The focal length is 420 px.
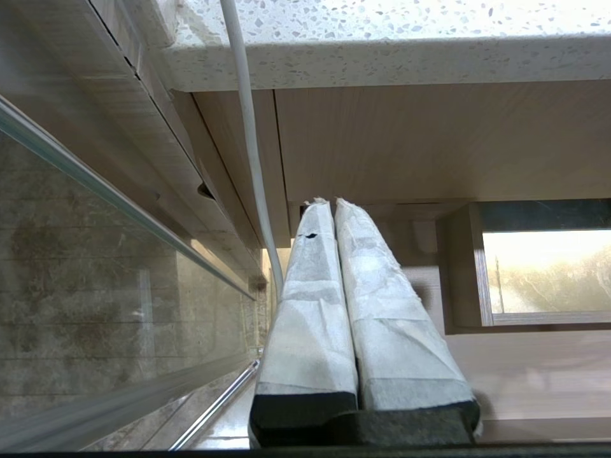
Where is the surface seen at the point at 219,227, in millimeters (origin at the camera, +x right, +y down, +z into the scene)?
(-97, -2, 453)

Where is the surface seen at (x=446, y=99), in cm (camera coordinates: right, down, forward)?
(10.0, -9.3, 30.0)

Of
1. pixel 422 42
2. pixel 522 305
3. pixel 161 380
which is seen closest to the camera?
pixel 422 42

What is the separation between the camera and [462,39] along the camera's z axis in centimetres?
21.7

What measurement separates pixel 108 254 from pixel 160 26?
0.14 meters

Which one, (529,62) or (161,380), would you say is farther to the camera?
(161,380)

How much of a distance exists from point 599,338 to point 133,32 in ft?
2.81

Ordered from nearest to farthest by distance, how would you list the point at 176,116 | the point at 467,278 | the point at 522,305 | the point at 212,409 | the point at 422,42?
the point at 422,42, the point at 176,116, the point at 467,278, the point at 522,305, the point at 212,409

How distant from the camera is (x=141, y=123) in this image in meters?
0.23

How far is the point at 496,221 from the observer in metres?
0.79

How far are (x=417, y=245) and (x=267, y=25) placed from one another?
582 mm

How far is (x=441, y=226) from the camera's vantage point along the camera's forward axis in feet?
2.42

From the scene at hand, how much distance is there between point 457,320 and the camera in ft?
2.26

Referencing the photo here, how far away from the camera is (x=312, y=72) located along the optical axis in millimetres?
230

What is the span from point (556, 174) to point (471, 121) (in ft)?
0.67

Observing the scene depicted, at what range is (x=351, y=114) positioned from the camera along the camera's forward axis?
0.31 m

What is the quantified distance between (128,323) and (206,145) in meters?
0.15

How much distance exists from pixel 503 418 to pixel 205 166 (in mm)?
671

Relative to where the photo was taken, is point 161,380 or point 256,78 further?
point 161,380

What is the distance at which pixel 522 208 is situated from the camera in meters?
0.81

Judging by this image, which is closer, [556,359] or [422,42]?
[422,42]

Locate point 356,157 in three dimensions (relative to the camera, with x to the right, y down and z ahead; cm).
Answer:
(4.7, -6.9, 39.7)

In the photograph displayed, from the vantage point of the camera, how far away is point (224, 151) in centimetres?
36.9
